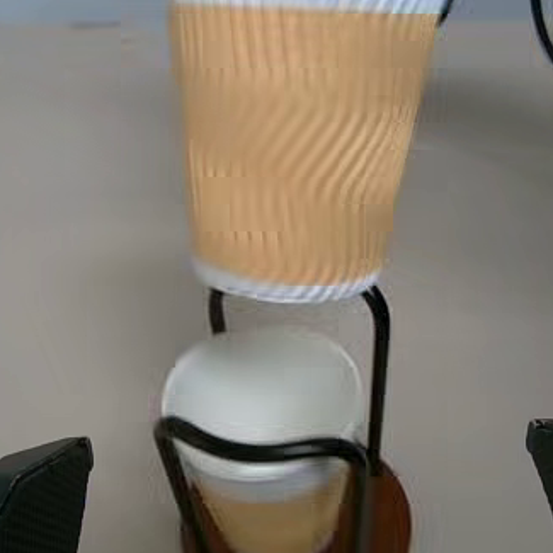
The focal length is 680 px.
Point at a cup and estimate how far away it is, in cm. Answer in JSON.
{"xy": [300, 53], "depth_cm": 14.4}
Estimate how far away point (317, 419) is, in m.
0.206
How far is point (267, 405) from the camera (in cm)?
21.0
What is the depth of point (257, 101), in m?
0.151
